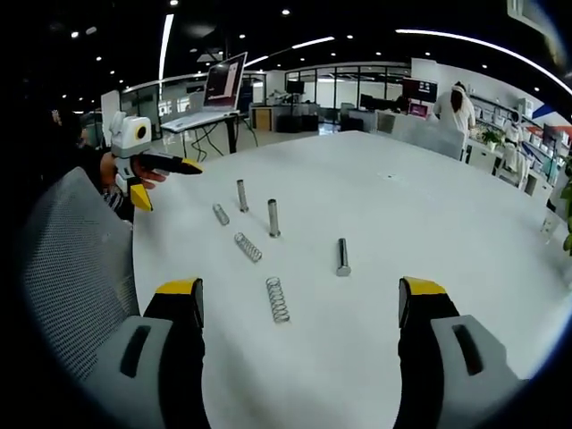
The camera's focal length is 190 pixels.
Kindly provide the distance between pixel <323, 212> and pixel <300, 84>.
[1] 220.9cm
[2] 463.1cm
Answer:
[2] 463.1cm
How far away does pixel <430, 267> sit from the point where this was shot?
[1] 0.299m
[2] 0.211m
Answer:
[2] 0.211m
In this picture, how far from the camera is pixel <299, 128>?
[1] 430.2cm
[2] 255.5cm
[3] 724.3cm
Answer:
[1] 430.2cm
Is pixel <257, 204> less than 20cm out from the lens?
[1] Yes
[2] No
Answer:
[2] No
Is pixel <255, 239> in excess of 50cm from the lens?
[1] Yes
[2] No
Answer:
[2] No
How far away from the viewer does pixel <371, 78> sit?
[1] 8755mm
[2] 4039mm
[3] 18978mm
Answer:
[2] 4039mm
